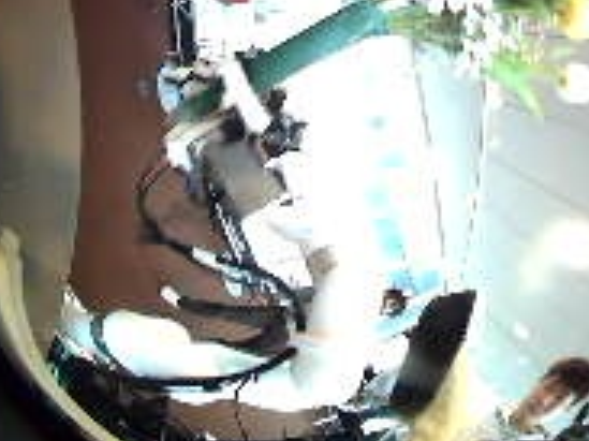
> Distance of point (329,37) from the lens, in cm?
16.0cm.
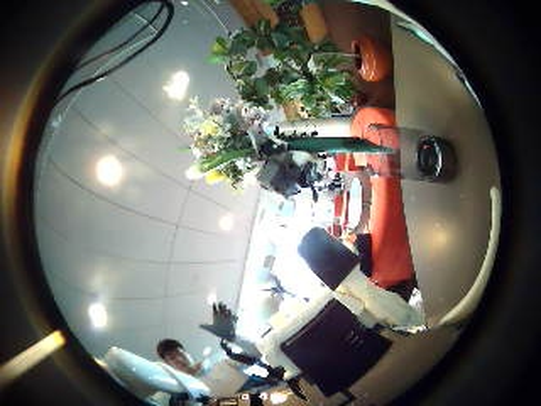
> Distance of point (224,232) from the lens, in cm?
280.4cm.
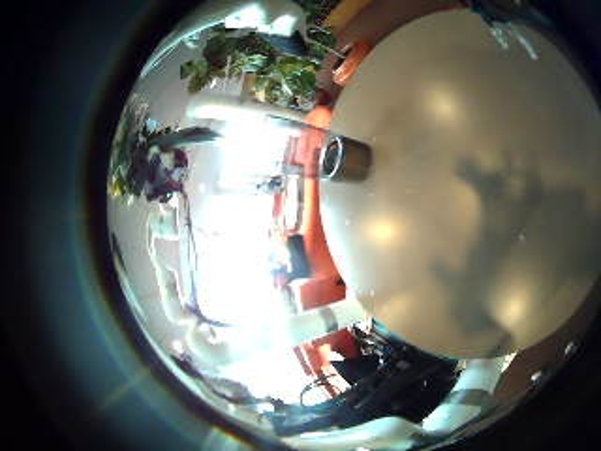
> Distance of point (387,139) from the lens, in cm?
30.6cm.
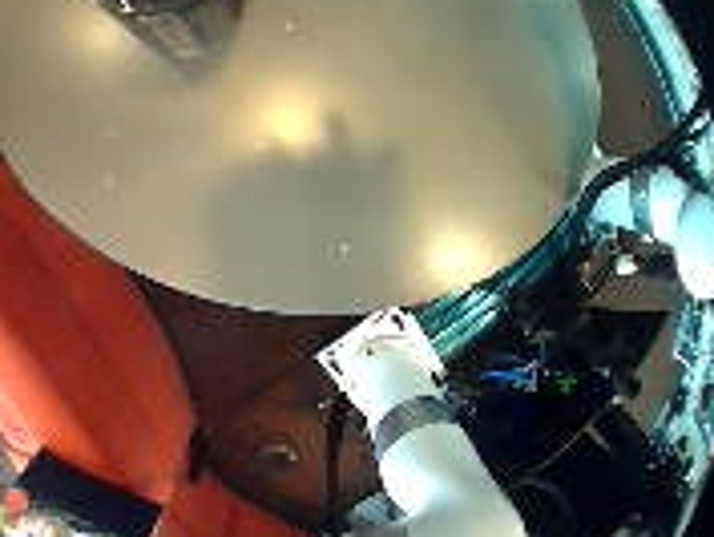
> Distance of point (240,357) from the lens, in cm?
111.5cm.
